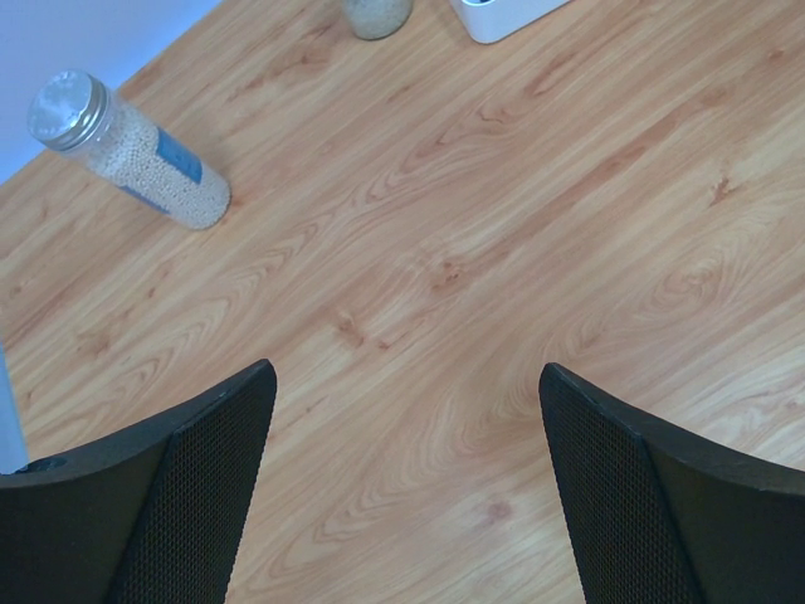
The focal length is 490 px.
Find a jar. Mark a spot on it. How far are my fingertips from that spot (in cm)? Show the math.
Where the fingertips would meet: at (407, 373), depth: about 14.9 cm
Jar: at (79, 118), depth: about 32.4 cm
Ahead = object depth - fingertip depth = 32.4 - 14.9 = 17.5 cm
Right of the fingertips: about -22.0 cm
Down from the fingertips: about -14.5 cm
Total distance = sqrt(ahead^2 + right^2 + down^2) = sqrt(17.5^2 + (-22.0)^2 + (-14.5)^2) = 31.6 cm
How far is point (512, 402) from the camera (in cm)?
33.5
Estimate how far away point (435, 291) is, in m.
0.373
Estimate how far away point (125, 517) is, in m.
0.071
